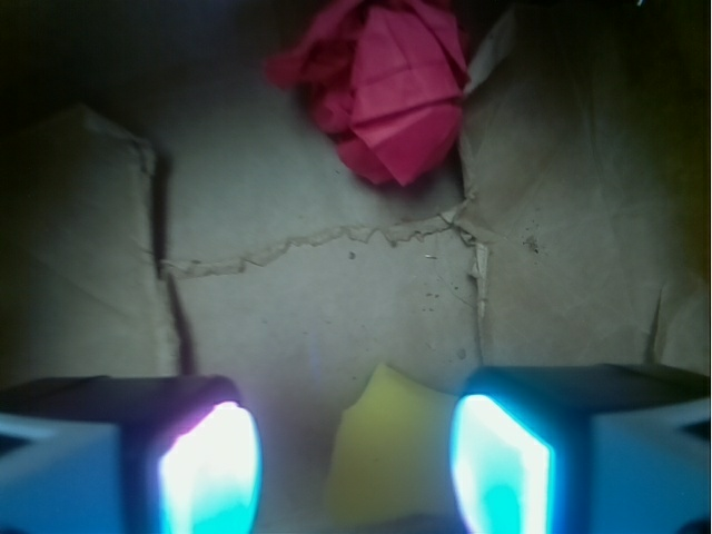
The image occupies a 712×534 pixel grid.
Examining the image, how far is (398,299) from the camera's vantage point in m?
0.129

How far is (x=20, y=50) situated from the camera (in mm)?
113

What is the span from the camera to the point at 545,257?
0.414 ft

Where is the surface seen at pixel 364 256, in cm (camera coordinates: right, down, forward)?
(0.9, -0.5, 12.9)

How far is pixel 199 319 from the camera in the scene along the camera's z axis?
0.414 ft

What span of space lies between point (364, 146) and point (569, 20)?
8.9 centimetres

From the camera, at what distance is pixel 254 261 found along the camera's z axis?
0.128 metres

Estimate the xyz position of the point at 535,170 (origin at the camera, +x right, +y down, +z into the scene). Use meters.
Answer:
(0.067, -0.034, 0.123)

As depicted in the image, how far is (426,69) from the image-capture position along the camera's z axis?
0.083 metres

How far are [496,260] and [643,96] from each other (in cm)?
7.3

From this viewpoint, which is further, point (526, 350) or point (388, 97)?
point (526, 350)

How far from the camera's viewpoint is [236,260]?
0.127m

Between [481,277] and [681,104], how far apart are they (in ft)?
0.275

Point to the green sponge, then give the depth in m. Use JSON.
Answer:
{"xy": [389, 456], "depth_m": 0.127}

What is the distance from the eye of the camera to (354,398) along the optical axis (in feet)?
0.419

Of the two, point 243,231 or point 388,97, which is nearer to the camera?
point 388,97

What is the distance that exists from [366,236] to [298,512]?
0.099 meters

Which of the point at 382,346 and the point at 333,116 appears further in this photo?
the point at 382,346
